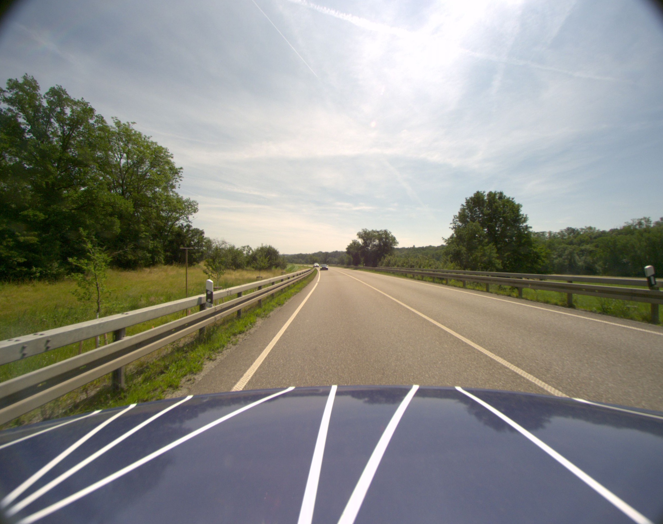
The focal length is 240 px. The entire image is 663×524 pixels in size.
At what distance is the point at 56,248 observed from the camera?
24334mm

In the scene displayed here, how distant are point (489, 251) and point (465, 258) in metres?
3.36

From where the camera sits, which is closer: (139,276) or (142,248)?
(139,276)

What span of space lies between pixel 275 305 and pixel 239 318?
2.55 m

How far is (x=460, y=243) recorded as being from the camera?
35007 millimetres

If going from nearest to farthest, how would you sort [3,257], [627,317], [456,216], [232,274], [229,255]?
[627,317] → [3,257] → [232,274] → [229,255] → [456,216]

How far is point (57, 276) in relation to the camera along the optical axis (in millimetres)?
24695

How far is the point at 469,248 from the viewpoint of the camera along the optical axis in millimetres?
33705

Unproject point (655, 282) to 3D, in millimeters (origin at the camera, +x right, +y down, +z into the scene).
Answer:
(7624, 498, 5527)

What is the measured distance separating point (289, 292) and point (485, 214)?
4773 centimetres

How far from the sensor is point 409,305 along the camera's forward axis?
886 cm

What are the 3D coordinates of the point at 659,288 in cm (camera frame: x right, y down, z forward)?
(752, 62, 538)

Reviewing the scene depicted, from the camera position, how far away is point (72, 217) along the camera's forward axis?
26213mm

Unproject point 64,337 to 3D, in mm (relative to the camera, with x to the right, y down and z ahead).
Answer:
(-14697, 4175, 13443)

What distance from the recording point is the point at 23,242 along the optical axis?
22.0 m

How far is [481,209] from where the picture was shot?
158ft

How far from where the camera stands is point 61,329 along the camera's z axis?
13964mm

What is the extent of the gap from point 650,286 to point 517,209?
50.4 metres

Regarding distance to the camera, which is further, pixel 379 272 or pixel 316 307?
pixel 379 272

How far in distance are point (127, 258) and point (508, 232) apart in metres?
62.2

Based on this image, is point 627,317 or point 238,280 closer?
point 627,317

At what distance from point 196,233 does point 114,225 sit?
720 inches

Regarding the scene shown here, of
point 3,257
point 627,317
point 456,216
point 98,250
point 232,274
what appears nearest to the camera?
point 627,317
